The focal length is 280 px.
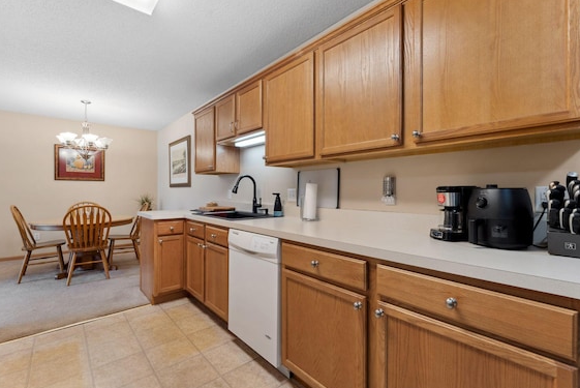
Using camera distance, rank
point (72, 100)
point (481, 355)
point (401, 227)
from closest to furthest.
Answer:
point (481, 355) → point (401, 227) → point (72, 100)

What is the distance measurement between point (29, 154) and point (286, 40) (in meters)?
4.61

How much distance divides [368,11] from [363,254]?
129 cm

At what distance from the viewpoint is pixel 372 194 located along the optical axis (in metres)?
1.83

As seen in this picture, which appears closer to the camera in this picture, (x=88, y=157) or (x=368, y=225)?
(x=368, y=225)

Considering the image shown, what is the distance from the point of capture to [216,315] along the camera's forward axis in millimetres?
2332

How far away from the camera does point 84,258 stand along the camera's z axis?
12.2 feet

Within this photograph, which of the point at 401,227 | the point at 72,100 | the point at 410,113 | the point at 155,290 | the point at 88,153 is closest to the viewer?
the point at 410,113

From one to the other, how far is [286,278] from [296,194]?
98 cm

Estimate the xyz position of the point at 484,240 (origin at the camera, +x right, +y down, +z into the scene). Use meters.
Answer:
(0.77, 0.18, 1.11)

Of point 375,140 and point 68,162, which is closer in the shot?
point 375,140

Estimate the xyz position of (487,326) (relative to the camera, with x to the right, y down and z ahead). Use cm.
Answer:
(59, 40, 84)

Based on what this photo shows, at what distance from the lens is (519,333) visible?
2.57 ft

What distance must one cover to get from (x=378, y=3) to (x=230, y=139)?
1.66m

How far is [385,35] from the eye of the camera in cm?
144

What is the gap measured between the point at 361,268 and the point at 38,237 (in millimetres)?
5487

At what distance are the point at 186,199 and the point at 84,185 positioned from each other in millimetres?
1973

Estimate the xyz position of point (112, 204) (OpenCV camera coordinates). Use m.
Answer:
(-3.27, 0.19, 5.03)

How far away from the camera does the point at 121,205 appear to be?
512 cm

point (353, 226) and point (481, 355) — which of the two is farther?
point (353, 226)

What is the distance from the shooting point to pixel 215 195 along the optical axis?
11.7 ft

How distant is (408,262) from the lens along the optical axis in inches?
39.8

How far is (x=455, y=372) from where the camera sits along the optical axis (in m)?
0.91
